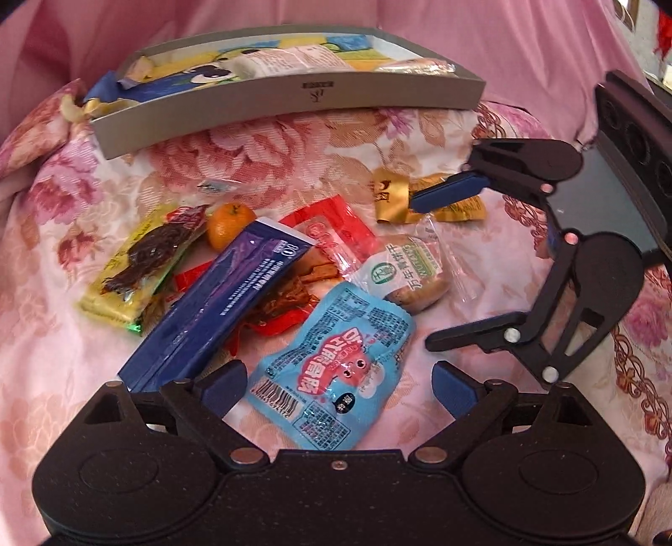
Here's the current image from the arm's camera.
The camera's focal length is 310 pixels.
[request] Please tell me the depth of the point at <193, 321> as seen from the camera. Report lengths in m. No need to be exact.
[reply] 0.15
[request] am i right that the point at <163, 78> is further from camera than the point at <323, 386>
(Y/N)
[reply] Y
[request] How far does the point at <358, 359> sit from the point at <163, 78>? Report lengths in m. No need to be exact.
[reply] 0.36
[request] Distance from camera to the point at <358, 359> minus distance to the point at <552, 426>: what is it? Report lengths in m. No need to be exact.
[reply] 0.09
